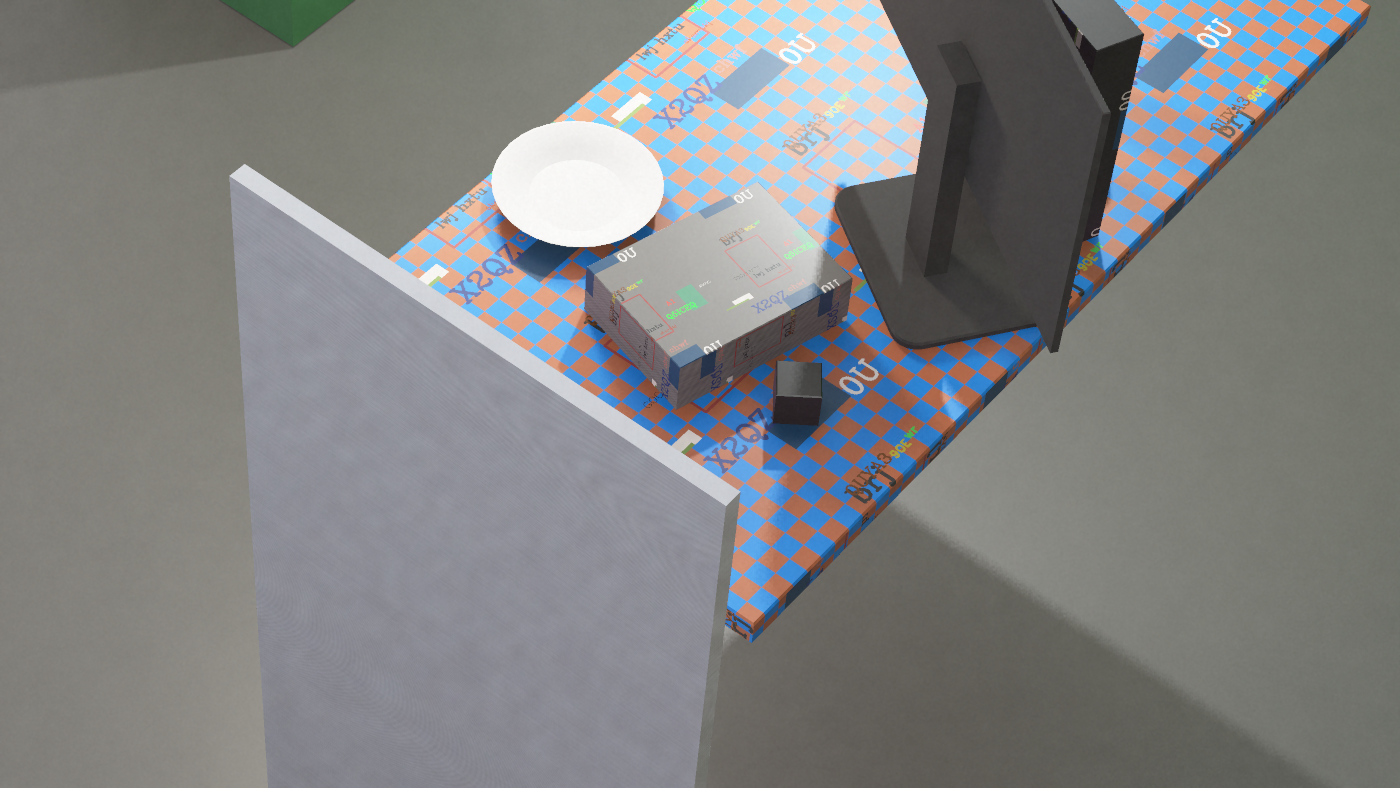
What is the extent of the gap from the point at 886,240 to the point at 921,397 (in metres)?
0.197

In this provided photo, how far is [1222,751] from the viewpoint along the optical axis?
4.068 metres

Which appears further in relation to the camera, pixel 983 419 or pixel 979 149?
pixel 983 419

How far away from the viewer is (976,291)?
3378 mm

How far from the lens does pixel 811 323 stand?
3317 mm

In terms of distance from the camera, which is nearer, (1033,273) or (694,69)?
(1033,273)

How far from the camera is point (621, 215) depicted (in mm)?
3419

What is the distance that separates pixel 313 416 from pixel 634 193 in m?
0.427

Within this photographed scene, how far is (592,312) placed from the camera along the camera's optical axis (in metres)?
3.330

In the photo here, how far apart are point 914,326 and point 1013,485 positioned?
0.999 metres

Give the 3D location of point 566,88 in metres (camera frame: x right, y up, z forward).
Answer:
(-0.185, 0.423, 4.707)

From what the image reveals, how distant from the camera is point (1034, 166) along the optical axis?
309.5 centimetres

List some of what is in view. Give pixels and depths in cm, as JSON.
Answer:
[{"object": "monitor", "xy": [1013, 162], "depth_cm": 314.7}, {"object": "cube", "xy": [797, 393], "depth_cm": 323.4}]

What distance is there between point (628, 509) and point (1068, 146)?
504 millimetres

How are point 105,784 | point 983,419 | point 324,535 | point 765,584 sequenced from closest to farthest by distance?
point 765,584
point 324,535
point 105,784
point 983,419

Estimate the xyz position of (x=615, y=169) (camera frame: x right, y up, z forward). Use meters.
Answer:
(-0.086, 0.228, 3.458)

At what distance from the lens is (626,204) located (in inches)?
135.02

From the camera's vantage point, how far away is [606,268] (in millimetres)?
3295
